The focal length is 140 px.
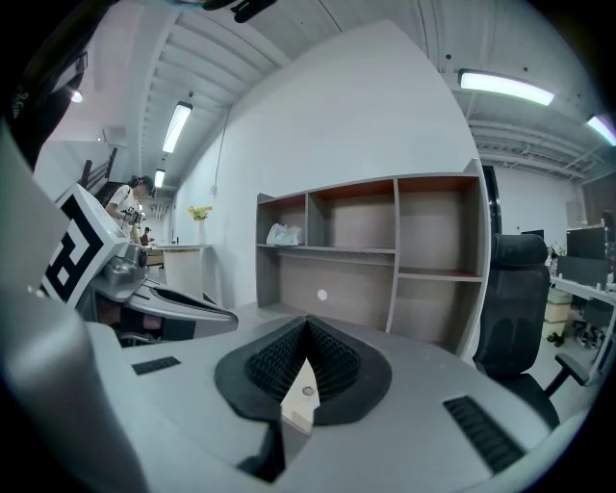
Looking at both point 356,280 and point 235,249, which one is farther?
point 235,249

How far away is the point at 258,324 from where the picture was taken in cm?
56.7

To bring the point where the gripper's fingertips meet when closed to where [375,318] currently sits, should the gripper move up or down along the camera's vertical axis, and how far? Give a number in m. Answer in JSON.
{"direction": "down", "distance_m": 0.240}

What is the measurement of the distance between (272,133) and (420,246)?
1096 millimetres

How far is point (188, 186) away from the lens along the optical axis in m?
2.259

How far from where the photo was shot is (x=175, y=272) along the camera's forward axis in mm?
838

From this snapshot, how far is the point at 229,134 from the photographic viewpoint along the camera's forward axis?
1.266 m

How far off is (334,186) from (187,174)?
3.573 m

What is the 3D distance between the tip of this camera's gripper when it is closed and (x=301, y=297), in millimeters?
653

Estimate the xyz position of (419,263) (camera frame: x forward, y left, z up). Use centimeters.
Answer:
(43.1, -39.3, -6.2)

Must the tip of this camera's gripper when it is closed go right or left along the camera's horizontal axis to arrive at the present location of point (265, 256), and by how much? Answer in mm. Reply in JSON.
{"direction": "left", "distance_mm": 217}

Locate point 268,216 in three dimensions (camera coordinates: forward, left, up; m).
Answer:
(0.759, 0.209, 0.159)

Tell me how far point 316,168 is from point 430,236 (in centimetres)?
57.4

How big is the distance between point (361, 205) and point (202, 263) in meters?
1.909

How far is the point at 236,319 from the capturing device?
0.133 metres

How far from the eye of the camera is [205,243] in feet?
3.597

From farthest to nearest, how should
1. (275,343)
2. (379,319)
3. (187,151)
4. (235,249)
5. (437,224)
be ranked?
(187,151) → (235,249) → (379,319) → (437,224) → (275,343)

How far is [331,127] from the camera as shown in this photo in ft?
1.979

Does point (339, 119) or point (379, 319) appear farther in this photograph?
point (339, 119)

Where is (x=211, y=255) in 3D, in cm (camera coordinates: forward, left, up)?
(142.2, 104.7, -11.1)

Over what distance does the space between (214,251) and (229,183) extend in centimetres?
71.8

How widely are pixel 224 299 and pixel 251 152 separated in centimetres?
136.1

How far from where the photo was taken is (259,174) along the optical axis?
924mm

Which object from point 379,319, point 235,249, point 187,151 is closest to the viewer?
point 379,319

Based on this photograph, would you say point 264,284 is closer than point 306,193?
No

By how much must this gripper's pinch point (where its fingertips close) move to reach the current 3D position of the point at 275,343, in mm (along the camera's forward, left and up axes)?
(-38, 10, 1)

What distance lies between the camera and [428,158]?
0.387 meters
